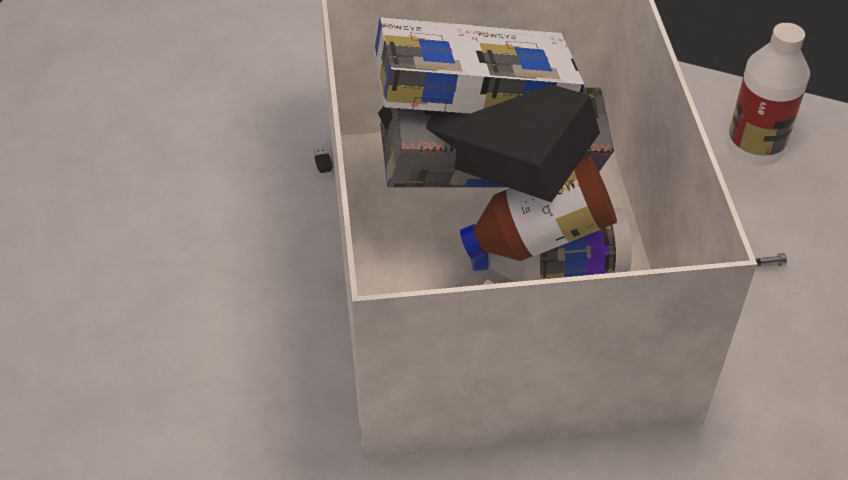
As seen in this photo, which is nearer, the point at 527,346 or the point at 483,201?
the point at 527,346

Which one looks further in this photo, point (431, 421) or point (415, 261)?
point (415, 261)

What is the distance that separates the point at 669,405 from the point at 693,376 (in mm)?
43

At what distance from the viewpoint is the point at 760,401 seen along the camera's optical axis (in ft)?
3.497

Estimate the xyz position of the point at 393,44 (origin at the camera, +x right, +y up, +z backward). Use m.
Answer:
(-0.027, 0.170, -1.041)

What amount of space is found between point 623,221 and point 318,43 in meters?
0.462

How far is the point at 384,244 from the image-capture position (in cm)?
118.1

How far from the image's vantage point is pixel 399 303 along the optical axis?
0.868m

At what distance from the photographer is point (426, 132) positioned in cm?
104.8

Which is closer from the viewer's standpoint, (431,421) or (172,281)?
(431,421)

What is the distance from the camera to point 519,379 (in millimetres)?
962

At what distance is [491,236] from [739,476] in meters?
0.295

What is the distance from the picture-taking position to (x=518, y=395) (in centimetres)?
97.9

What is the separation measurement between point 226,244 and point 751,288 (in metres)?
0.514

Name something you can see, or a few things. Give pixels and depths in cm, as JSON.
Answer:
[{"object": "box", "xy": [467, 64], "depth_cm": 103.5}, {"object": "plug", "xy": [322, 160], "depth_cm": 125.1}]

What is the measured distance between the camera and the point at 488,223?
3.465 feet

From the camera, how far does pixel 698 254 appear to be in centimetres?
100.8

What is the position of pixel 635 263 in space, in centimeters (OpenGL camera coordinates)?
(20.6, -2.3, -116.6)
